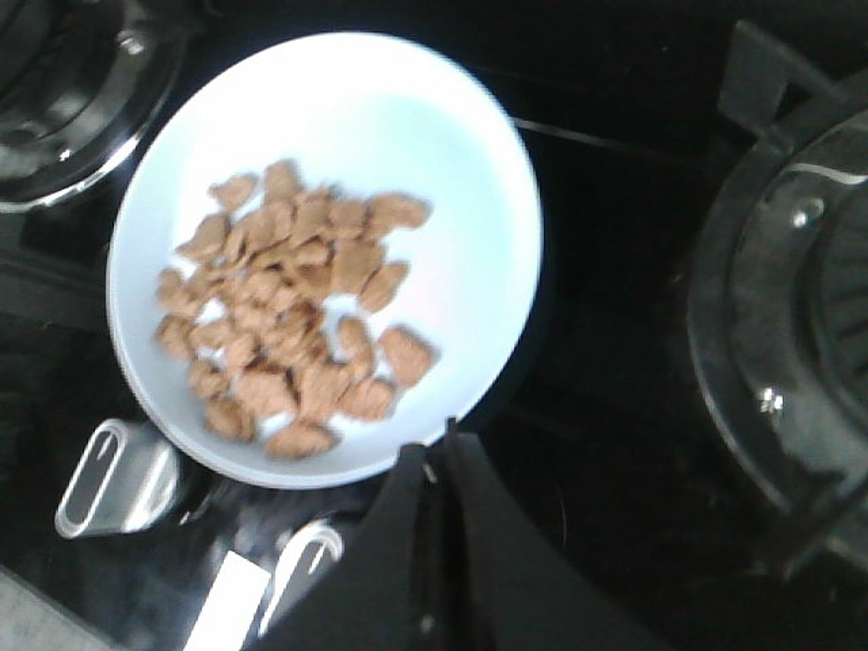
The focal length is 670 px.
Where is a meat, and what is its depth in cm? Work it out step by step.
Pixel: (408, 356)
Endpoints: (396, 327), (419, 379)
Size in pixels = sqrt((419 - 396)^2 + (379 - 327)^2) = 57 px
Real size: about 2.3 cm
Depth = focal length * real size / size in pixels = 670 * 2.3 / 57 = 27.0 cm
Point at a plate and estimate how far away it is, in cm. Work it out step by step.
Pixel: (375, 114)
Endpoints: (158, 425), (490, 93)
Size in pixels = sqrt((490 - 158)^2 + (425 - 93)^2) = 470 px
Real size: about 18.1 cm
Depth = focal length * real size / size in pixels = 670 * 18.1 / 470 = 25.8 cm
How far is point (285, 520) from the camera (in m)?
0.268
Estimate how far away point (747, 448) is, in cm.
22.0
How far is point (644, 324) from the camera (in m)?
0.243
